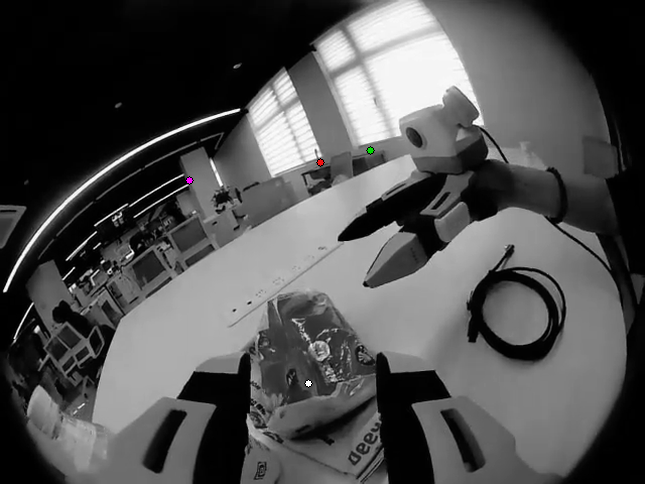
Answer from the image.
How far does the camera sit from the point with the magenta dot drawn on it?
4829 millimeters
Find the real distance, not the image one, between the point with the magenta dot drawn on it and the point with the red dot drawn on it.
3925 millimeters
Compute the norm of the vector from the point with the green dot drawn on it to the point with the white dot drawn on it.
2817 millimeters
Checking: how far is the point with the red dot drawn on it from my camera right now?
3215 millimeters
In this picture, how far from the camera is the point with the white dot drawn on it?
130 millimeters
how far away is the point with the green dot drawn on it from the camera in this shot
2449 millimeters
